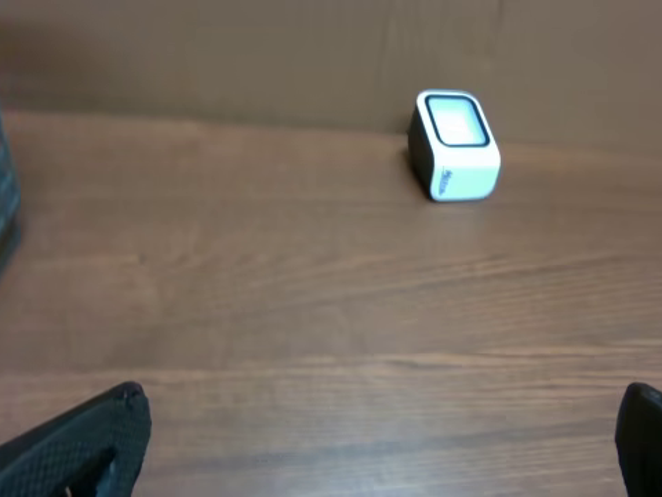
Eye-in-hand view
Query: At what distance from the camera does pixel (562, 47) appear? Reply in plain English.
Result: It's roughly 58.3 cm from the lens.
Query: Let me know the depth of pixel (323, 475). Reply in plain English.
Result: 29.8 cm from the camera.
Query: How much distance separates the camera from pixel (566, 200)? Reply in plain English.
Result: The depth is 56.1 cm.
Query: If I drew a straight line from pixel (182, 258) to pixel (562, 47), how long would it be? Reply in plain English.
Result: Roughly 55.7 cm.
Query: depth from camera for pixel (182, 258)
Reply in plain English.
Result: 42.7 cm, roughly.
Query: Give the depth of pixel (97, 265) relative to the camera. Reply in plain English.
Result: Looks like 41.2 cm.
